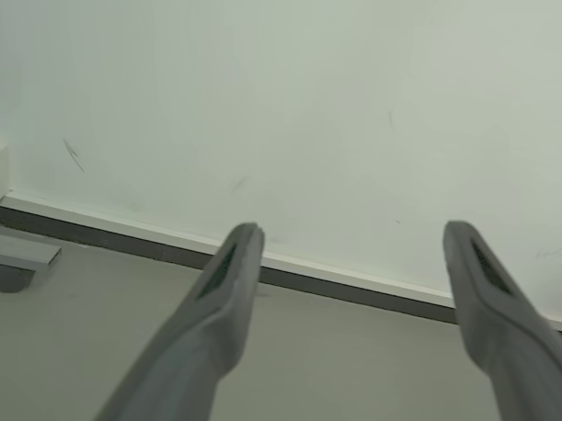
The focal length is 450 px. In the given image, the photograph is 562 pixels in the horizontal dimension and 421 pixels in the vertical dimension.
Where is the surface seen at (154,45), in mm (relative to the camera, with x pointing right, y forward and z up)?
(-173, 644, 230)

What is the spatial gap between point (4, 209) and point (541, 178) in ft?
2.907

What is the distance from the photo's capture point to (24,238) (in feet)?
2.534

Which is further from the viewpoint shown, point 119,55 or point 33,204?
point 33,204

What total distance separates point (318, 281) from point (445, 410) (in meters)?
0.304

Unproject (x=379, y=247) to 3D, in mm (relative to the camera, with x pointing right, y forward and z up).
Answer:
(176, 780, -67)

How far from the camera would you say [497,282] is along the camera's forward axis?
80 mm

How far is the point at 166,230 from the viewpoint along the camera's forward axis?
2.655ft

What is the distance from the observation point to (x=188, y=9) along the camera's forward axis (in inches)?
24.16

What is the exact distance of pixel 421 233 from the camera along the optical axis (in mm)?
755

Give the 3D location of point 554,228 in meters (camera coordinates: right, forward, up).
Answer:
(0.473, 0.718, -0.032)

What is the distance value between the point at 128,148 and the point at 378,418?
56.6 centimetres

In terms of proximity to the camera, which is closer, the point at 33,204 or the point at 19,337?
the point at 19,337

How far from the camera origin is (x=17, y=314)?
2.272 feet

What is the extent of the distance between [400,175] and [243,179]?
0.254 meters

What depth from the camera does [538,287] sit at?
2.585ft

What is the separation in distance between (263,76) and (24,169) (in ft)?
1.410

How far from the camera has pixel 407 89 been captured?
2.065ft

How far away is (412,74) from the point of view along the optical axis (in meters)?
0.617

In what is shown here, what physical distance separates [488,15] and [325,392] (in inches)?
23.47
